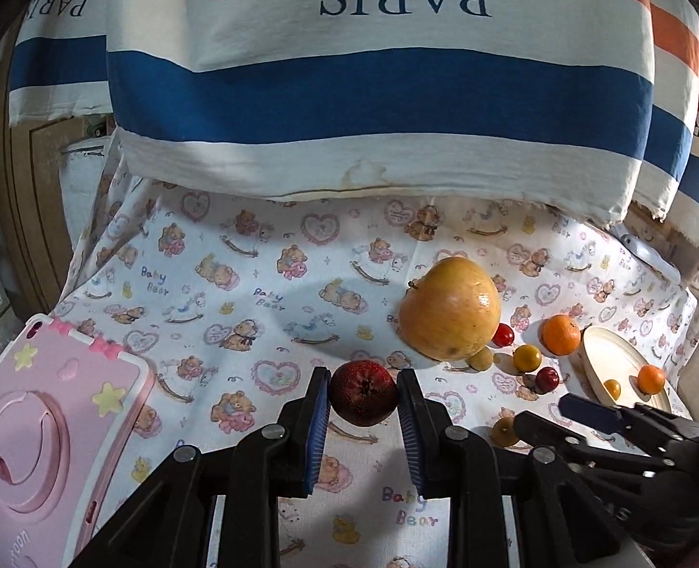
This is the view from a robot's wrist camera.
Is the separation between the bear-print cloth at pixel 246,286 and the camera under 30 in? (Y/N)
Y
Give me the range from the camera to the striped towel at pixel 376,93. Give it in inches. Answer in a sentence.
From the lens, the striped towel at pixel 376,93 is about 6.5 in away.
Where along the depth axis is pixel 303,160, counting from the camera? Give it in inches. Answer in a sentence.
Looking through the camera, pixel 303,160 is about 7.2 in away.
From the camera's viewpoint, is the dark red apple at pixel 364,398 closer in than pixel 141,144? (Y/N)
Y
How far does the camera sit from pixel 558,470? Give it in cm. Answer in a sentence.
The range from the camera to pixel 558,470 is 5.1 cm.
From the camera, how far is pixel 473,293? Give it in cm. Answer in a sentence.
The camera sees pixel 473,293 at a depth of 19.9 cm.
